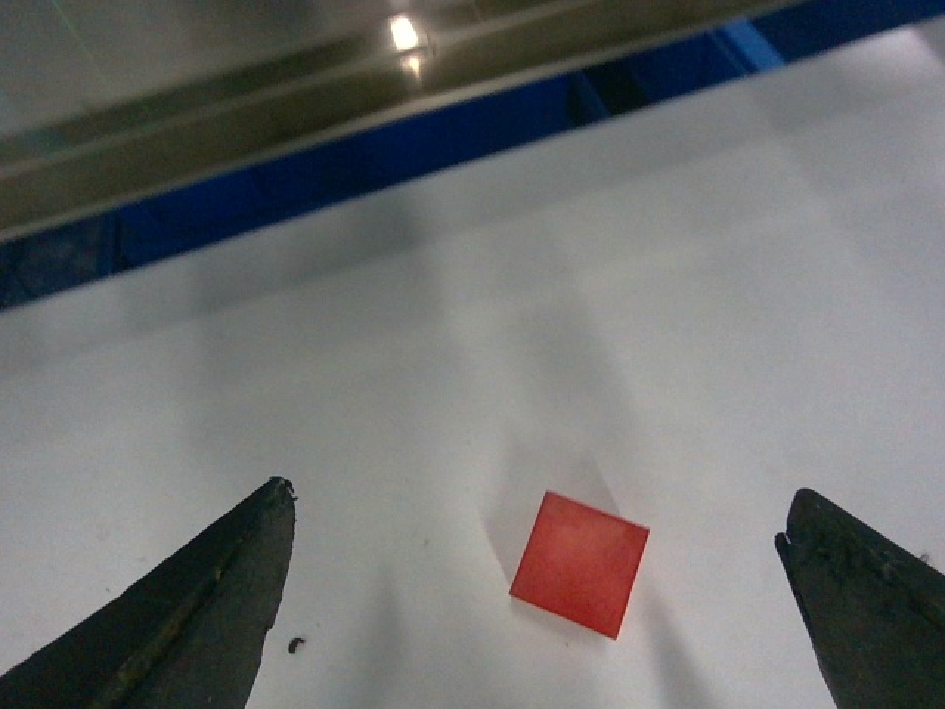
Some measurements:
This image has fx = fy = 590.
The displacement from the fingertips to the small bright red magnetic block at (579,564) in the end-effector frame is 0.020 meters to the right, 0.075 meters down and 0.052 meters forward.
